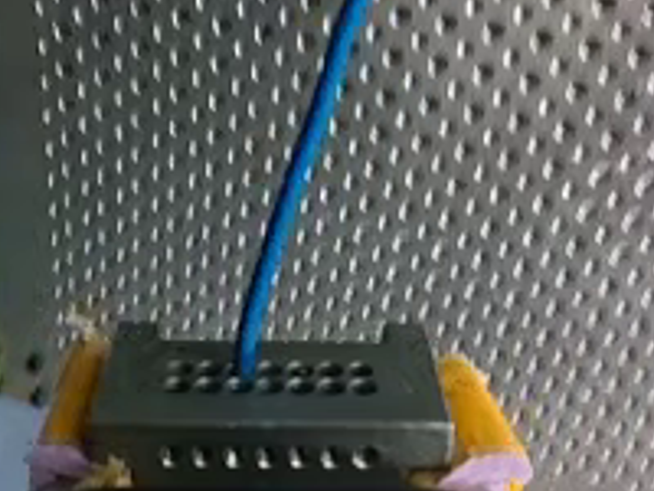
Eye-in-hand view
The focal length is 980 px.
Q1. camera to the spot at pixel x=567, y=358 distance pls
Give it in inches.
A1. 20.3 inches

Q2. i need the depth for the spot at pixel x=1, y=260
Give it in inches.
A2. 22.2 inches

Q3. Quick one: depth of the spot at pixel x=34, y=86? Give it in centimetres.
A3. 49.1 centimetres

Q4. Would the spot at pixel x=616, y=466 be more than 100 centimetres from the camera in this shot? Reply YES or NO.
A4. NO

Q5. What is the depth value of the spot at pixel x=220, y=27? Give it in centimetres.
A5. 45.3 centimetres

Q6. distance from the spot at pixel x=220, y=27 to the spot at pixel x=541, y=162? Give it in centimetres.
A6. 15.9 centimetres

